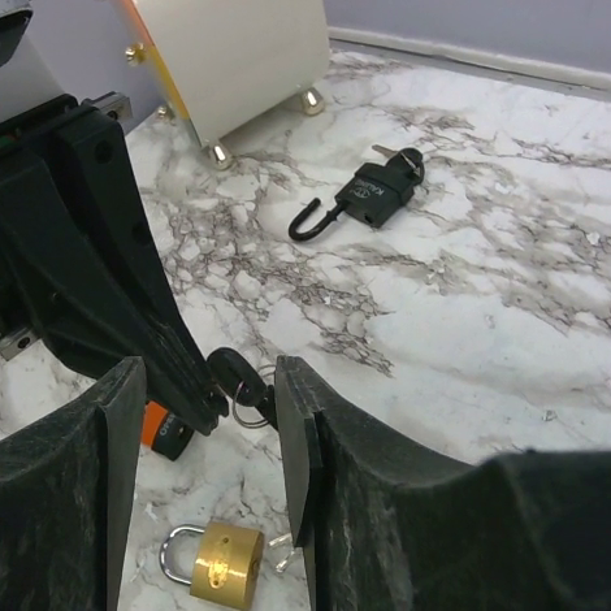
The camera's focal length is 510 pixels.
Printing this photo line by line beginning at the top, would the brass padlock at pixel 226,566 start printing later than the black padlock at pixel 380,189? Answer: yes
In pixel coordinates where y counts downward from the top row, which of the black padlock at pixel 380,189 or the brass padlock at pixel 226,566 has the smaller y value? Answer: the black padlock
